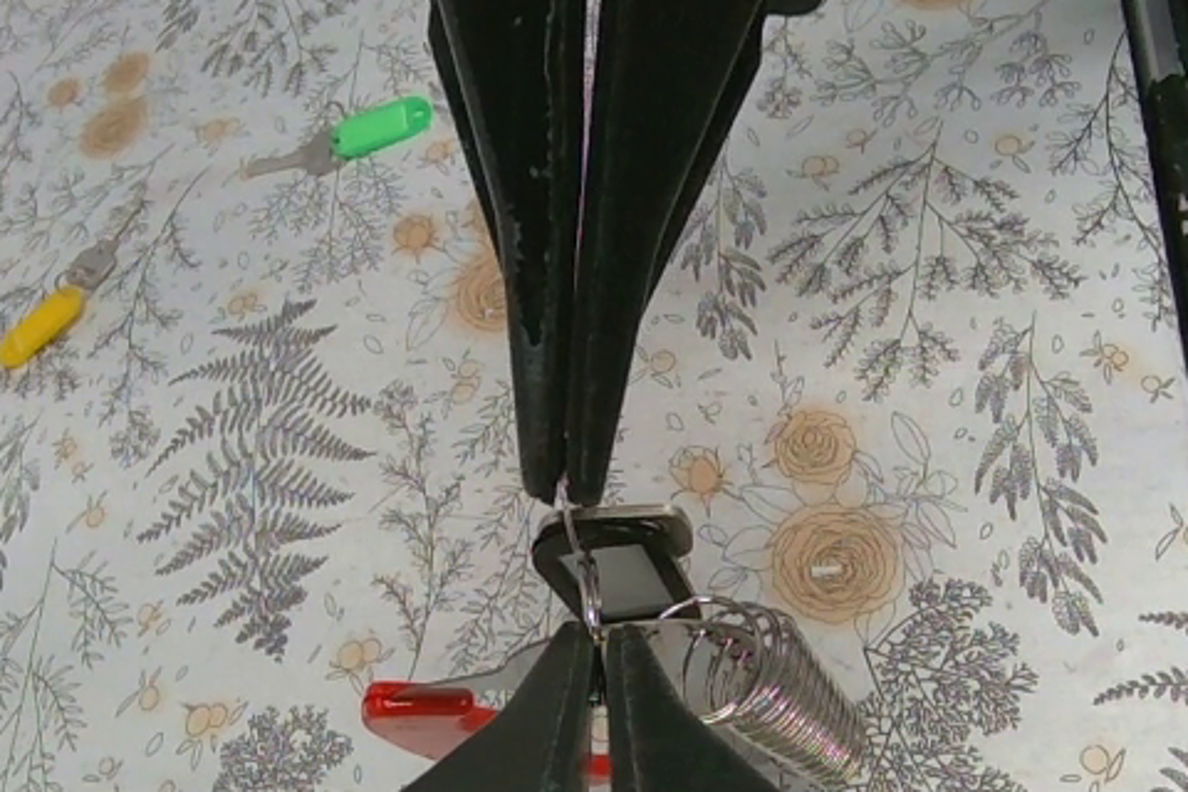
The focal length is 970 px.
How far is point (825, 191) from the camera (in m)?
0.36
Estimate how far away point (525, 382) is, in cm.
12.2
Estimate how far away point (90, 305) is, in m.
0.43
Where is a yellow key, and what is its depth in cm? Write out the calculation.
Location: (60, 308)
Edges: (0, 361), (82, 290)
Apparent span = sqrt((82 - 0)^2 + (361 - 290)^2) = 108 px
Real span ≈ 4.9 cm
Depth = focal length * real span / apparent span = 970 * 4.9 / 108 = 44.0 cm
